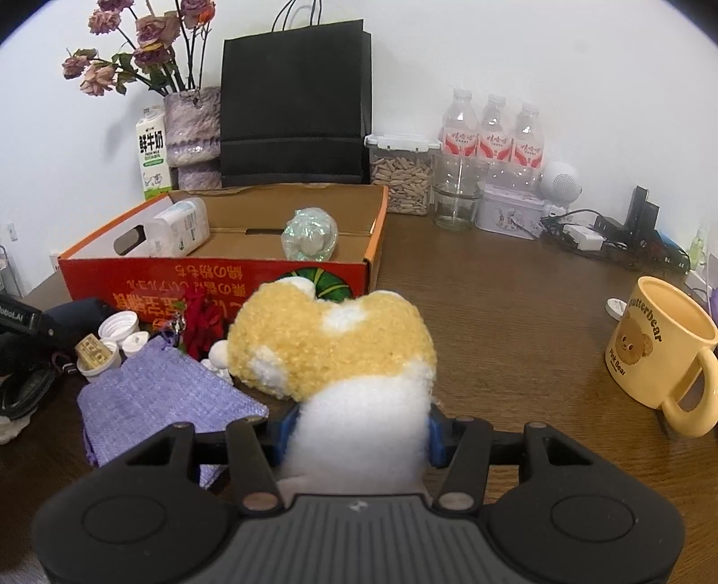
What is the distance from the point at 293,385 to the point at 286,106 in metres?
0.495

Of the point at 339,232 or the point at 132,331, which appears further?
the point at 339,232

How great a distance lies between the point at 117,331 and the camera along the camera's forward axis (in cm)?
23.5

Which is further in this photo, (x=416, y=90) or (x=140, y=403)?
(x=416, y=90)

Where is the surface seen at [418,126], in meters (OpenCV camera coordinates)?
(0.107, -0.361, 0.525)

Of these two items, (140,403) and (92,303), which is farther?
(92,303)

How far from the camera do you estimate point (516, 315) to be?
0.298 m

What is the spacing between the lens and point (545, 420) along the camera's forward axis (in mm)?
196

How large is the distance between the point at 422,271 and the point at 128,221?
375 millimetres

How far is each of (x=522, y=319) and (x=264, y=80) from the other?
514mm

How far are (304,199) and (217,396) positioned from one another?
31.2 centimetres

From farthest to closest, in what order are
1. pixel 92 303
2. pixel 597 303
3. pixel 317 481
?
pixel 597 303 > pixel 92 303 > pixel 317 481

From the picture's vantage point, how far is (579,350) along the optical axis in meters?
0.256

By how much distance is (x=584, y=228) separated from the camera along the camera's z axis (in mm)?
479

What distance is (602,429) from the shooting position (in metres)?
0.184

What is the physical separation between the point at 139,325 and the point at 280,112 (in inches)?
15.62

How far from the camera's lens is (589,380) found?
0.740ft

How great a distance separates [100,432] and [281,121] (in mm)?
500

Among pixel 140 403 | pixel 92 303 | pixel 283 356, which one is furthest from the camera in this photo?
pixel 92 303

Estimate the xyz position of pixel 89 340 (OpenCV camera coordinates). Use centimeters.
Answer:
(-22.3, 1.3, 20.9)

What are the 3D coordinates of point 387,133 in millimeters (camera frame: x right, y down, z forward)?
(50, -351, 542)

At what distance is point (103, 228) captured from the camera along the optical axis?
0.300 meters

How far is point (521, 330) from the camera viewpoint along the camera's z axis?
27.8cm
